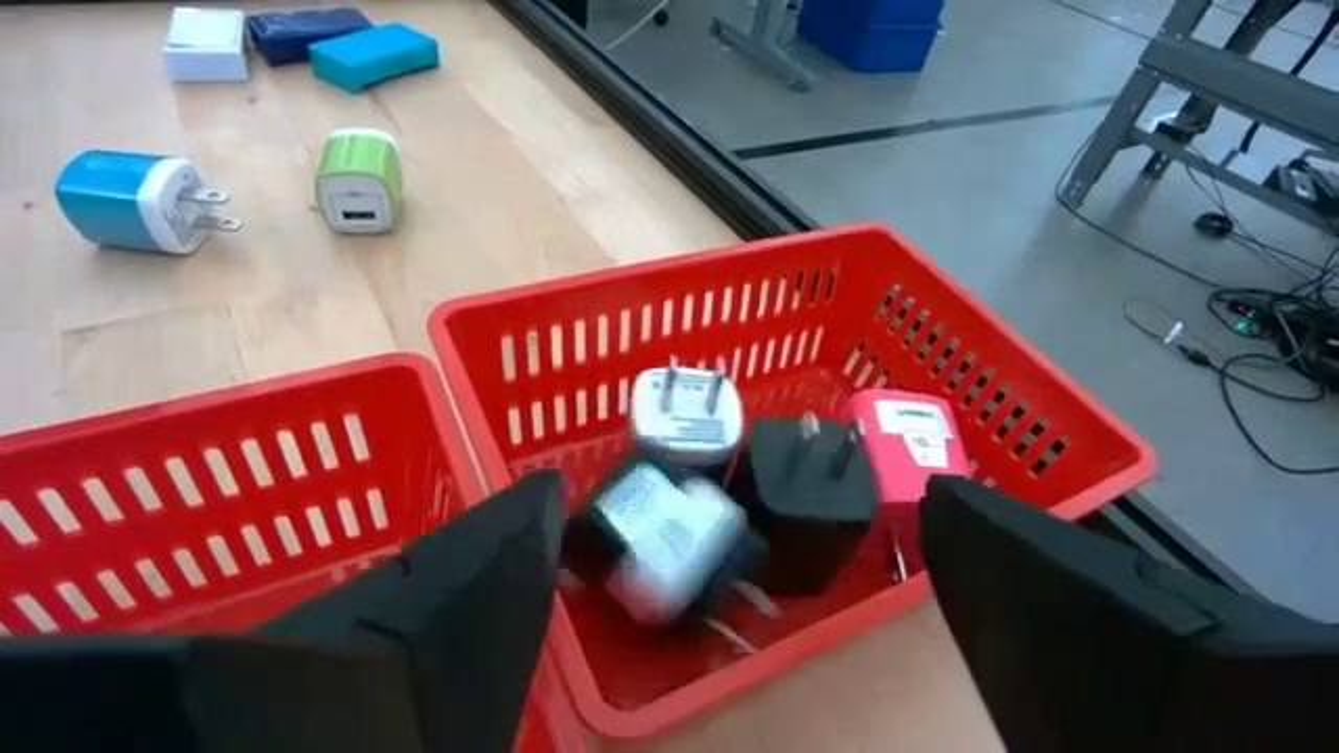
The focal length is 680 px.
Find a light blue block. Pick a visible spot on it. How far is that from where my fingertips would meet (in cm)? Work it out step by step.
Where the fingertips would meet: at (737, 496), depth ≈ 10.9 cm
Light blue block: at (379, 53), depth ≈ 36.4 cm
Ahead = object depth - fingertip depth = 36.4 - 10.9 = 25.5 cm
Right of the fingertips ≈ -16.8 cm
Down from the fingertips ≈ -19.5 cm
Distance = √(ahead² + right² + down²) = √(25.5² + (-16.8)² + (-19.5)²) = 36.2 cm
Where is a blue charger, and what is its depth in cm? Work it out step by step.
Position in the image: (137, 199)
Edge pixels: (140, 249), (152, 153)
Apparent size = √((152 - 140)² + (249 - 153)²) = 97 px
Real size ≈ 3.4 cm
Distance = focal length × real size / apparent size = 680 × 3.4 / 97 = 23.8 cm
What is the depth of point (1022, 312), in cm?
175.9
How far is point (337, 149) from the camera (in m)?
0.265
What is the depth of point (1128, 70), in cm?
333.0
